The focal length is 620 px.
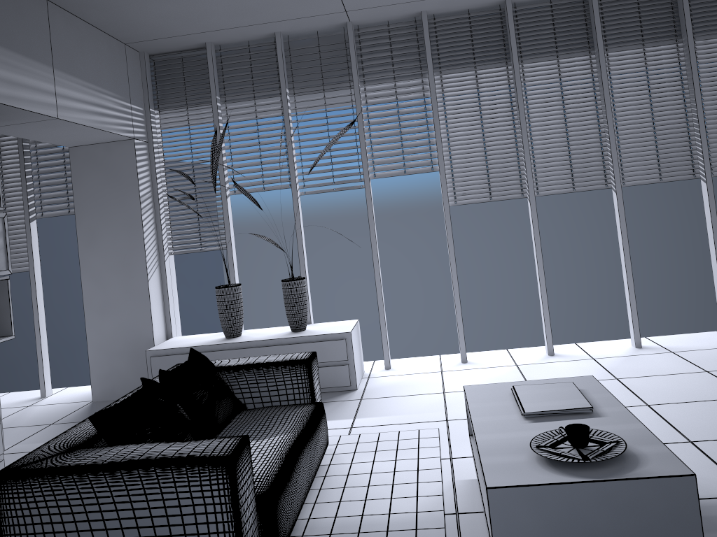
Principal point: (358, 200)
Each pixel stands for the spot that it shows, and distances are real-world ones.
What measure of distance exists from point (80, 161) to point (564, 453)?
15.4 ft

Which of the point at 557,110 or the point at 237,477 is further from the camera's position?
the point at 557,110

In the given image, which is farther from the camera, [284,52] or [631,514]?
[284,52]

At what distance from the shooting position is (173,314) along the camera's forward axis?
5.61 m

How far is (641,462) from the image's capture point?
6.74 feet

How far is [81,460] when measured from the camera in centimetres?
220

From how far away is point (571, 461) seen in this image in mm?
2066

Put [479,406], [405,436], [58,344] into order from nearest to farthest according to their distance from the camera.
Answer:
1. [479,406]
2. [405,436]
3. [58,344]

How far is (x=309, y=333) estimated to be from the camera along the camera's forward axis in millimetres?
4901

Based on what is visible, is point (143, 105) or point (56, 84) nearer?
point (56, 84)

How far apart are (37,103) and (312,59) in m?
2.38

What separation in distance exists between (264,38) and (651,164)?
11.7 ft

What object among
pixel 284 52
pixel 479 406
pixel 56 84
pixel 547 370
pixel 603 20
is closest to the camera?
pixel 479 406

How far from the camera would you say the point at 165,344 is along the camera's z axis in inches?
203

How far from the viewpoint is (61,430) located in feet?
15.0

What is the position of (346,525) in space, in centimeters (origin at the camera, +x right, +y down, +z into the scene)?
(-5, 140, 264)

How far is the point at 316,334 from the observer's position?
4832 mm

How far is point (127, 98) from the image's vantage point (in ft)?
17.4

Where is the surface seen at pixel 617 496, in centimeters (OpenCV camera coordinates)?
(82, 94, 195)

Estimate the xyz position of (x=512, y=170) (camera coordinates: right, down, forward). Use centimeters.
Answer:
(134, -25, 536)

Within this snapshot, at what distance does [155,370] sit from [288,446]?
251 centimetres

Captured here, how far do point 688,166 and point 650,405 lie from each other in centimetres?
238

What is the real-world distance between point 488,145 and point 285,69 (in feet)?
6.32
